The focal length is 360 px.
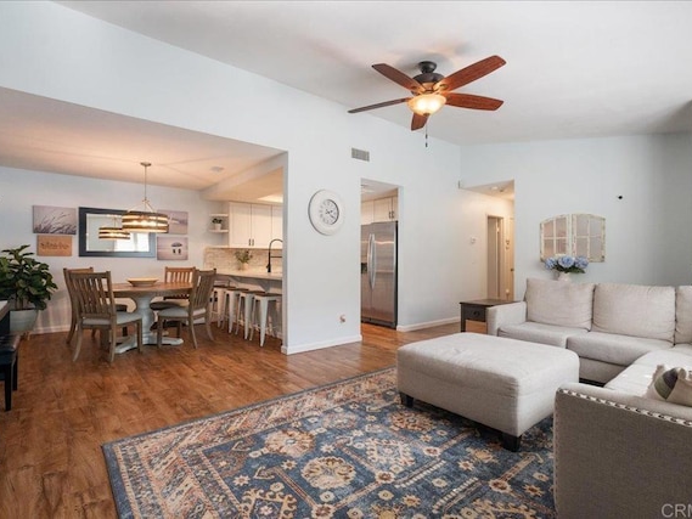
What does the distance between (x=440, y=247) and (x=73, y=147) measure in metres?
5.04

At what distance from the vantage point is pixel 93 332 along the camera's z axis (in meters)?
4.81

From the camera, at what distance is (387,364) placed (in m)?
3.69

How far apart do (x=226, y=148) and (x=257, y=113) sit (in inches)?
20.3

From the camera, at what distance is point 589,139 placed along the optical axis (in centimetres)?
496

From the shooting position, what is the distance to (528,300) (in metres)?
4.00

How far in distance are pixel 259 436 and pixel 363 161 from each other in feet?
11.9

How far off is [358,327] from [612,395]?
354 centimetres

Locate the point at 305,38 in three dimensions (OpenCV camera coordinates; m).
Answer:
(-0.33, -1.81, 2.95)

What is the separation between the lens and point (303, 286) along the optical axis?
418 cm

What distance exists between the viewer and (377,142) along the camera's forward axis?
16.2 feet

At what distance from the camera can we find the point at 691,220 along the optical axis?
435cm

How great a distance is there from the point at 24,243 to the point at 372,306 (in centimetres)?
509

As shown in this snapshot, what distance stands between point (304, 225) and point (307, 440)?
8.34ft

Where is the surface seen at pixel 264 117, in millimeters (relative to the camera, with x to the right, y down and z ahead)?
(-866, -1504, 3796)

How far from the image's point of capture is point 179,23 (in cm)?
280

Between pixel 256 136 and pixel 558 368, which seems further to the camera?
pixel 256 136

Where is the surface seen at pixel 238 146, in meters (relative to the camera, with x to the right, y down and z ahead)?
(-1.15, -1.21, 3.82)

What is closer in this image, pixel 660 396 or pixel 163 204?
pixel 660 396

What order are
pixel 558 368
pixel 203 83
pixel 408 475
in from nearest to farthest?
pixel 408 475 < pixel 558 368 < pixel 203 83

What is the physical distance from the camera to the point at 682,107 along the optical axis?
388 centimetres

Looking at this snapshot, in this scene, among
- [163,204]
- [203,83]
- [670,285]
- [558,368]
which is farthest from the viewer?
[163,204]

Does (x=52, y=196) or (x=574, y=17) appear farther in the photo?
(x=52, y=196)
